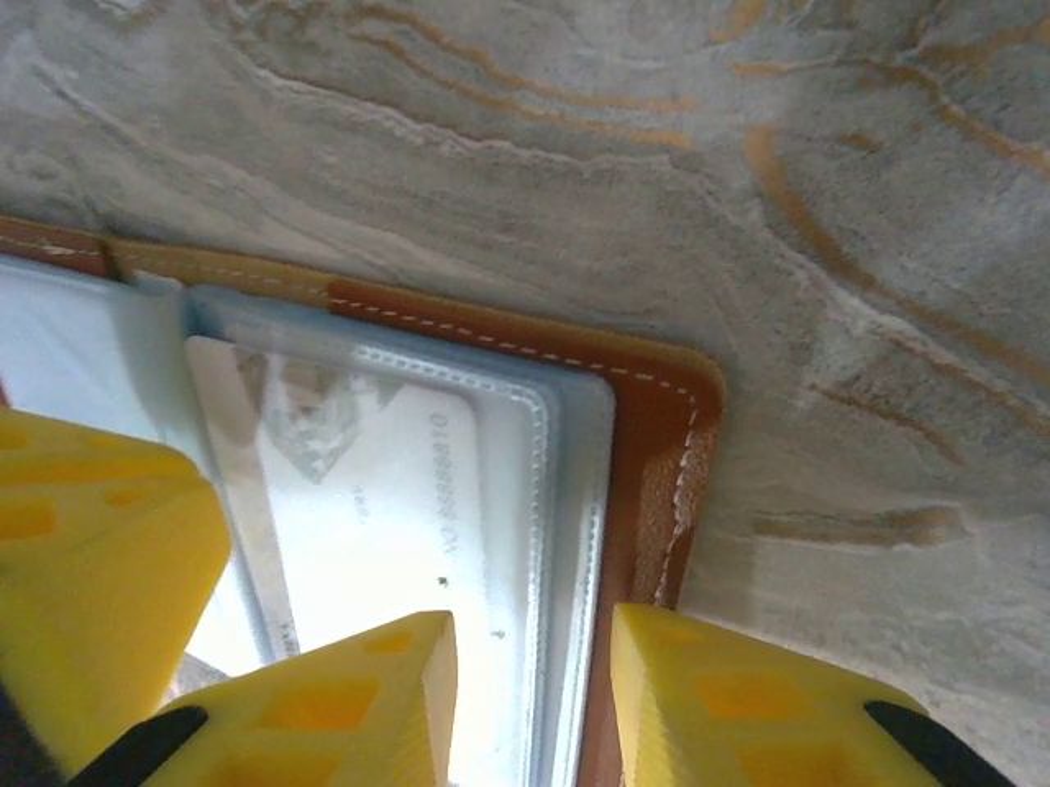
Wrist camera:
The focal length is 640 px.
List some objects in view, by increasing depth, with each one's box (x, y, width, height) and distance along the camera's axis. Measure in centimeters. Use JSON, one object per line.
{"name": "brown leather card holder", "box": [0, 218, 724, 569], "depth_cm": 8.0}
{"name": "white plastic card", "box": [194, 287, 420, 500], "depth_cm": 9.8}
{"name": "white plastic card", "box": [187, 318, 368, 469], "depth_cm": 9.9}

